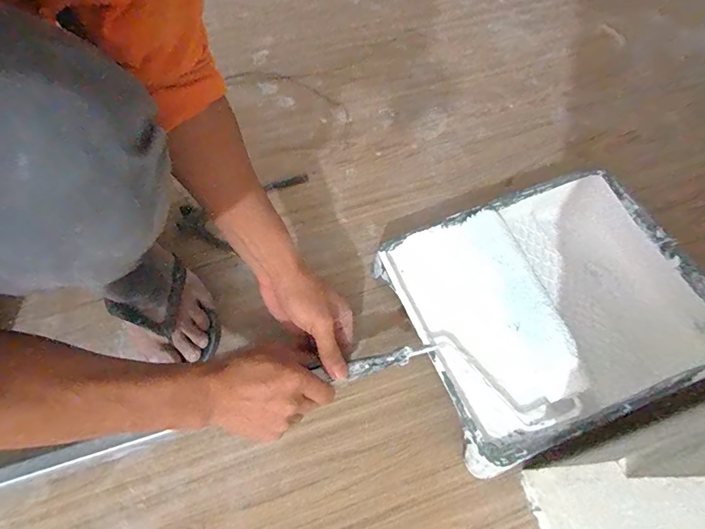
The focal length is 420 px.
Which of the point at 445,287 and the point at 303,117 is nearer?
the point at 445,287

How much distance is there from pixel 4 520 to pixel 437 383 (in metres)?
0.51

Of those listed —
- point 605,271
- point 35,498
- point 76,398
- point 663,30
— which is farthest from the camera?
point 663,30

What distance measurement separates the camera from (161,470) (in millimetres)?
471

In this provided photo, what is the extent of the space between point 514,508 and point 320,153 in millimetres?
564

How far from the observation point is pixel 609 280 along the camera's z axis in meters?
0.60

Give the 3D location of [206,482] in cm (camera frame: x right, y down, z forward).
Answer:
(-16.7, 24.9, 46.9)

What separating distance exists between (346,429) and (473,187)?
0.42 m

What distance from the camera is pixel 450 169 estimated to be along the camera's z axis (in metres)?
0.71

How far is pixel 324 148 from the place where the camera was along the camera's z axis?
71.1 centimetres

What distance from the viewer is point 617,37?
2.855ft

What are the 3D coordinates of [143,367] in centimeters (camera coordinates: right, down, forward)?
(-18.6, 9.1, 36.1)

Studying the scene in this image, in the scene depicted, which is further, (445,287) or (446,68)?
(446,68)

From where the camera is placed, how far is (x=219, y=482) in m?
0.47

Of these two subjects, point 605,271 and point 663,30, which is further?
point 663,30

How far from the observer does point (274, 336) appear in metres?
0.56

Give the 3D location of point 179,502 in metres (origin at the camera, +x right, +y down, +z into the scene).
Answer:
(-0.194, 0.265, 0.457)

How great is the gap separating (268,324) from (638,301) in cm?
49.7

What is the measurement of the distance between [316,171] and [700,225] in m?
0.61

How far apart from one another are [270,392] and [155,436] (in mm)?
142

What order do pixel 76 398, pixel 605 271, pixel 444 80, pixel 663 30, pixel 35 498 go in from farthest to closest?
pixel 663 30
pixel 444 80
pixel 605 271
pixel 35 498
pixel 76 398

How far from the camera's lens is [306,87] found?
784mm

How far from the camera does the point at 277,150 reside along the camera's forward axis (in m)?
0.70
